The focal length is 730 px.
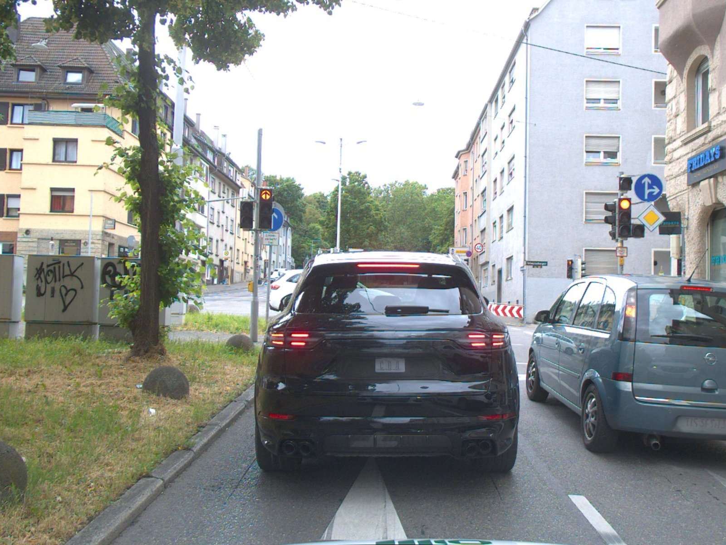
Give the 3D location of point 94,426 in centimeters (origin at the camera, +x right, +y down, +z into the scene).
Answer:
(-227, 124, 633)

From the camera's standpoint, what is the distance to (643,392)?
6.10m

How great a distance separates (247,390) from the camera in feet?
29.4

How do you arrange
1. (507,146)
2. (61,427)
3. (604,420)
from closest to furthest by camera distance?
(61,427), (604,420), (507,146)

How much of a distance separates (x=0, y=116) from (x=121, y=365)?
3789 millimetres

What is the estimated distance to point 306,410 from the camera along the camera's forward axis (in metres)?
4.88

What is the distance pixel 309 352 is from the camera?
4.91 m

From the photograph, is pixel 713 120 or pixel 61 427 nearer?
pixel 61 427

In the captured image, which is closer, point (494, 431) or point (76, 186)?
point (494, 431)

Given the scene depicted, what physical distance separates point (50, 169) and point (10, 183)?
5.22m

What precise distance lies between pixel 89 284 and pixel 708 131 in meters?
12.8

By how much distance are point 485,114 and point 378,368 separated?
164ft

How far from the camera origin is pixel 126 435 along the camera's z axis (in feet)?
19.9

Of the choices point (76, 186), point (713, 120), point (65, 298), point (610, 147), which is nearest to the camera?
point (65, 298)

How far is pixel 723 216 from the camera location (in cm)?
1581

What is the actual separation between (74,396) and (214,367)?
2.92 metres

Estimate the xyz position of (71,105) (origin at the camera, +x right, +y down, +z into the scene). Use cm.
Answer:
(-1978, -1083, 5060)

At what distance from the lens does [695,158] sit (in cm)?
1585

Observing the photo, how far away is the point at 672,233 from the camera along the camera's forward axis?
16.5 m

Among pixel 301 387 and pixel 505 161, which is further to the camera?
pixel 505 161

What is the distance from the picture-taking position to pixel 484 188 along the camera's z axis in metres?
52.1

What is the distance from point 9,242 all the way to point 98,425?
49147 mm

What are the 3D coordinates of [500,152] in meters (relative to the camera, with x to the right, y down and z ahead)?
(8.73, -7.28, 46.20)
